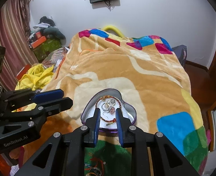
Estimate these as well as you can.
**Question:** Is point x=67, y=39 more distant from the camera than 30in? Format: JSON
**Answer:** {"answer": true}

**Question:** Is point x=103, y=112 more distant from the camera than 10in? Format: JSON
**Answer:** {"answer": false}

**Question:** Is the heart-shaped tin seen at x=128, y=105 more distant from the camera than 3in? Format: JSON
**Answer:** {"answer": true}

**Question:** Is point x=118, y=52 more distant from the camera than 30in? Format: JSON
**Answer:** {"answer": false}

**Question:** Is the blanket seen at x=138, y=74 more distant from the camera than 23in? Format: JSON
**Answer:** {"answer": false}

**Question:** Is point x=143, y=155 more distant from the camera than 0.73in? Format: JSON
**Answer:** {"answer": true}

